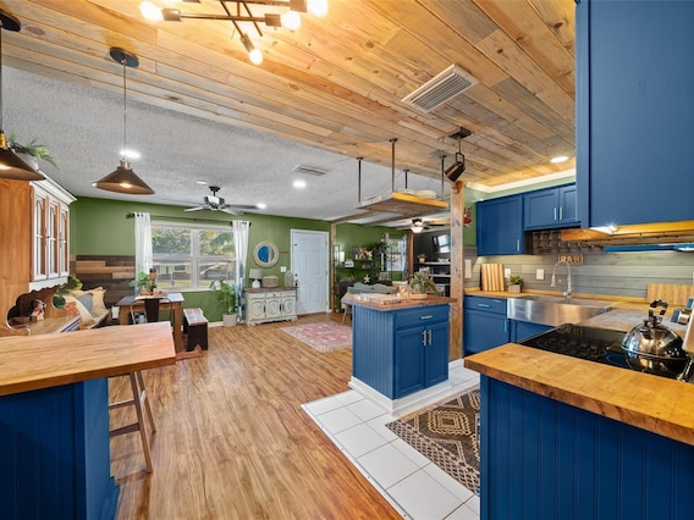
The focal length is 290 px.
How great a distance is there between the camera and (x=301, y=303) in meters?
7.39

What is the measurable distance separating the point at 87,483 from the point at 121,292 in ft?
17.1

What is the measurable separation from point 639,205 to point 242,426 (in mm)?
2791

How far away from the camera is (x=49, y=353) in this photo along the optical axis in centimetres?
138

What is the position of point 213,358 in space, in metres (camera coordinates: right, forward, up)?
(-1.87, 4.17, -1.38)

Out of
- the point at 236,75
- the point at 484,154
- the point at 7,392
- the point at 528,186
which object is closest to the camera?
the point at 7,392

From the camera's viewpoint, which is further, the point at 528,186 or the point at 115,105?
the point at 528,186

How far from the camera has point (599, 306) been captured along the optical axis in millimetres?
2884

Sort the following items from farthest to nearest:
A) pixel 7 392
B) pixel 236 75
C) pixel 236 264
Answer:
pixel 236 264 > pixel 236 75 > pixel 7 392

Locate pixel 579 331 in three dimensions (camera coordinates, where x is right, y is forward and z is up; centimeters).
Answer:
(142, 173, -44)

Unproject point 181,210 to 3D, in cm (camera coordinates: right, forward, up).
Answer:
(-327, 592, 98)

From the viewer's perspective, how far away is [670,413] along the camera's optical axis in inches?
28.3

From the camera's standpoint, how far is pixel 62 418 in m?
1.18

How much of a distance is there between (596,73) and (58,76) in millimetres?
2675

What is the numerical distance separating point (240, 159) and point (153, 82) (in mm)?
1462

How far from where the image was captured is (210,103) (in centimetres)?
204

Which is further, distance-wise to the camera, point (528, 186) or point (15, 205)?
point (528, 186)

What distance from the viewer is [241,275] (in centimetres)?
635

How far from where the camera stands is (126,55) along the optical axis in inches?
61.8

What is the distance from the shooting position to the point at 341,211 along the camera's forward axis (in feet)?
21.3

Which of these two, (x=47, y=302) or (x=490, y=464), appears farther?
(x=47, y=302)

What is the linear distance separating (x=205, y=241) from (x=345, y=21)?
580cm

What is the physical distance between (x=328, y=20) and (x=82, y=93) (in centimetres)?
183
